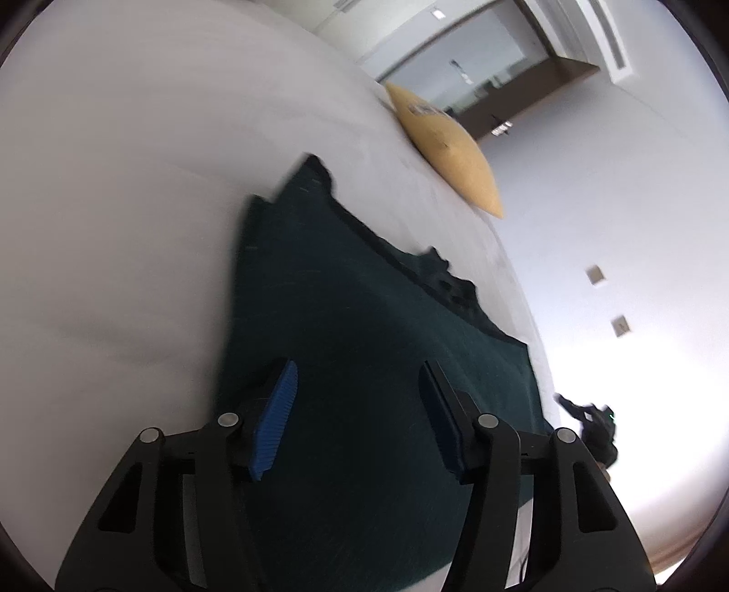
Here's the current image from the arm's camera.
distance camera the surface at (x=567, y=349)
1363 mm
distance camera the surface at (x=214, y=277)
128 mm
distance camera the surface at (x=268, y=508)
99 mm
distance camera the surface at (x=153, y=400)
83 mm
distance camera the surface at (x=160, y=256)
108 mm
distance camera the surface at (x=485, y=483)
56 mm
